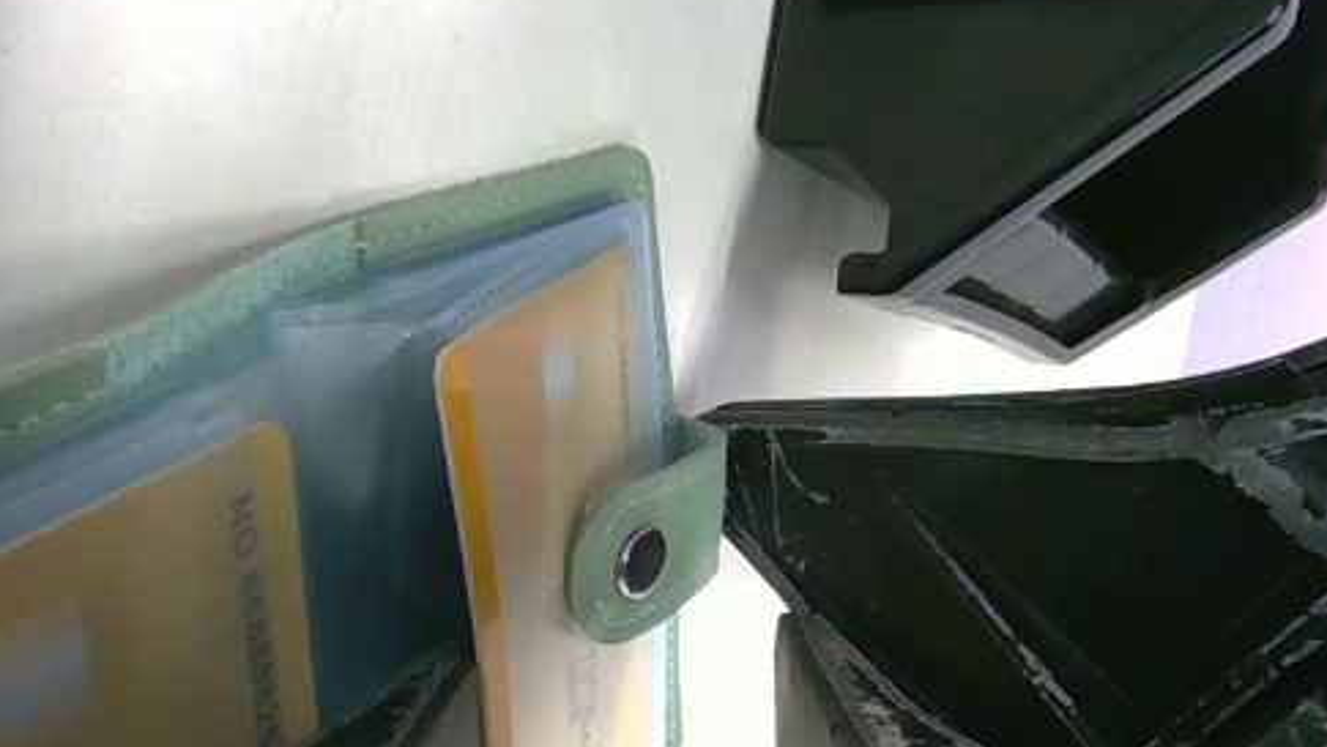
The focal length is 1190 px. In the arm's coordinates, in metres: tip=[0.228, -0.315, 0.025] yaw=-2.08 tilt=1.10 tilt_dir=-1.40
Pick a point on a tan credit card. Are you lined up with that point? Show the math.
Tan credit card: pixel (45, 704)
Spot straight below the gripper: (605, 631)
Offset right in the image ≈ -0.070 m
Offset up in the image ≈ 0.019 m, after correcting for the viewing angle (in raw pixels, the point is below the landing spot)
Image right, in the arm's axes = (cos(yaw), sin(yaw)) = (cos(-2.08), sin(-2.08)) = (-0.487, -0.873)
Image up, in the arm's axes = (-sin(yaw), cos(yaw)) = (0.873, -0.487)
Move = offset right · image right + offset up · image up = -0.070 · (-0.487, -0.873) + 0.019 · (0.873, -0.487) = (0.051, 0.052) m
Target = tip + move = (0.228, -0.315) + (0.051, 0.052) = (0.279, -0.263) m
Distance to move = √(0.051² + 0.052²) = 0.073 m
Lined up (within 0.02 m)? 0.073 ≥ 0.02, so no
